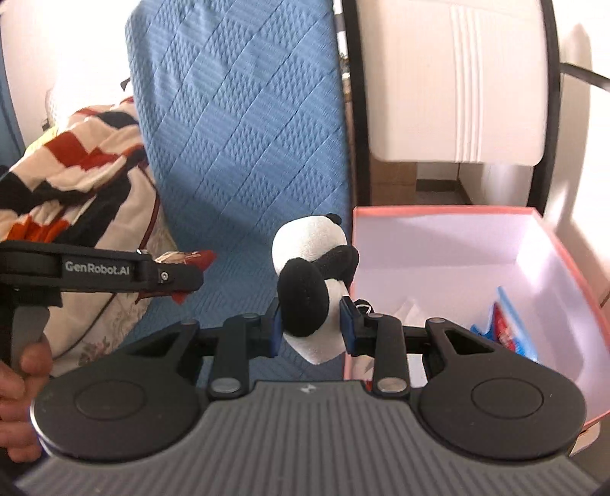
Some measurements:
viewer distance to the point at (94, 240): 0.370 m.
viewer distance to the point at (97, 263): 0.102 m.
viewer distance to the point at (385, 310): 0.397 m.
viewer distance to the point at (366, 193): 0.411 m.
viewer distance to the point at (190, 115): 0.402 m.
viewer distance to the point at (351, 307): 0.114 m.
the point at (293, 86) depth from viewpoint: 0.351 m.
the point at (293, 86) ↔ the point at (97, 263) distance: 0.338 m.
